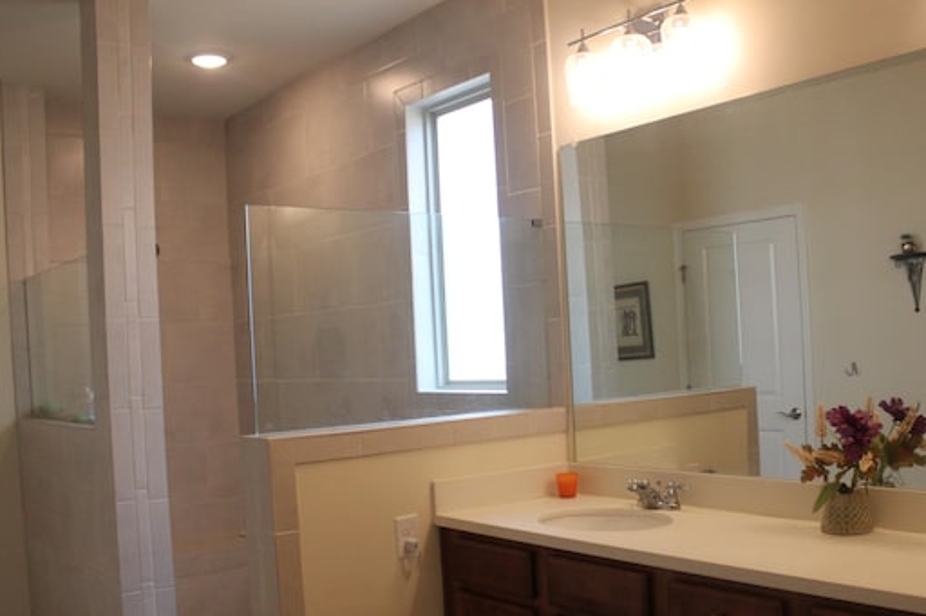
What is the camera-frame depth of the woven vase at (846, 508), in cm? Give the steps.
Edge pixels: (819, 513), (873, 513)
Actual size across the line of sight ≈ 12.9 cm
Size in pixels = 873 − 819 = 54 px
Focal length ≈ 910 px
Distance = focal length × actual size / size in pixels = 910 × 12.9 / 54 = 217.4 cm
